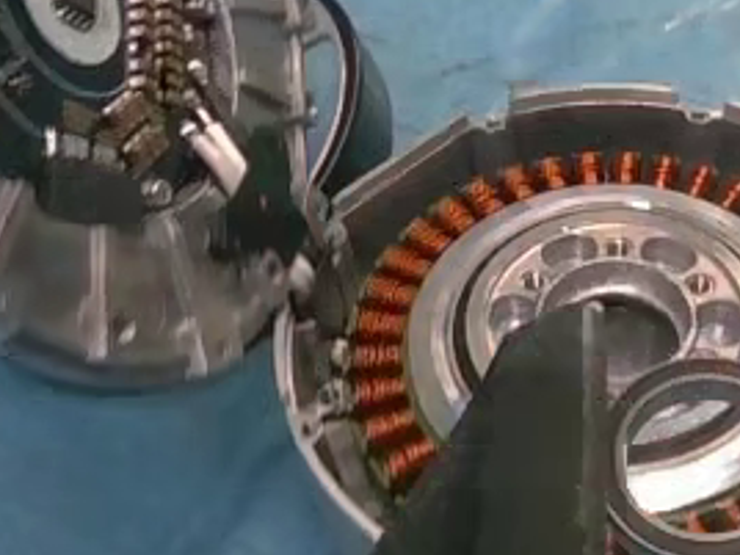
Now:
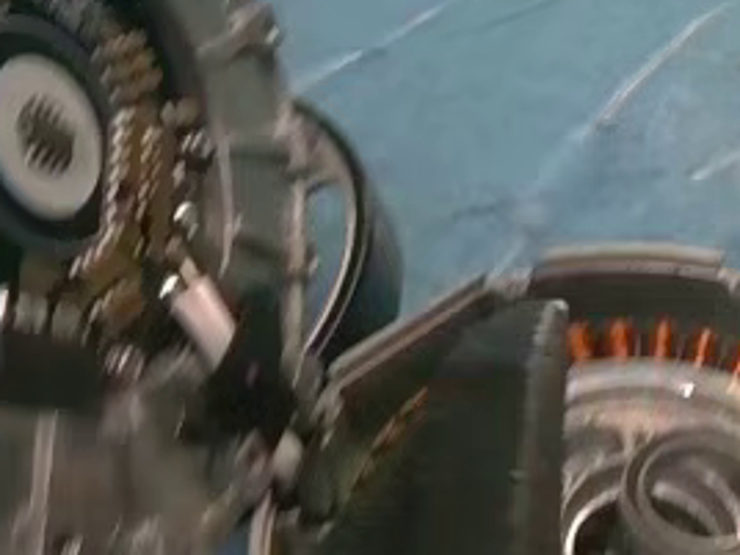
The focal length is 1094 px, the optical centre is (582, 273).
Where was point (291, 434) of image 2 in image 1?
[303, 257]
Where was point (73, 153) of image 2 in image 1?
[96, 13]
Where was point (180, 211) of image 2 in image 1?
[192, 64]
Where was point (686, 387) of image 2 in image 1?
[650, 205]
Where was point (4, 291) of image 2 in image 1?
[51, 129]
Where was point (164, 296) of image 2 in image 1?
[185, 135]
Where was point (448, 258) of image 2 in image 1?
[437, 107]
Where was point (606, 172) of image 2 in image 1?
[581, 26]
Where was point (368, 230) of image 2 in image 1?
[359, 80]
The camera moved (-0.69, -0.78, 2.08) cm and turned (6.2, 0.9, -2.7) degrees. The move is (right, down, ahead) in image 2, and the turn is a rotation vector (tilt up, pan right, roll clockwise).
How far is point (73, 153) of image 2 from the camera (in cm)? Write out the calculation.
In image 1: (96, 13)
Lens distortion: small
Without the rotation = (96, 13) rotated by (-6.2, -0.9, 2.7) degrees = (95, 111)
Parallax in y = 111 - 153 = -42 px
Pixels from centre = 111 - 273 = -162 px
Depth = (focal length * move down - pixels from centre * move ahead) / parallax = (1094 * (-0.78) - (-162) * 2.08) / (-42) = (-853.32 - (-336.96)) / (-42) = -516.36 / (-42) = 12.3 cm
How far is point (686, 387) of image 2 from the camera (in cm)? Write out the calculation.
In image 1: (650, 205)
Lens distortion: small
Without the rotation = (650, 205) rotated by (-6.2, -0.9, 2.7) degrees = (633, 326)
Parallax in y = 326 - 387 = -61 px
Pixels from centre = 326 - 273 = 53 px
Depth = (focal length * move down - pixels from centre * move ahead) / parallax = (1094 * (-0.78) - 53 * 2.08) / (-61) = (-853.32 - 110.24) / (-61) = -963.56 / (-61) = 15.8 cm
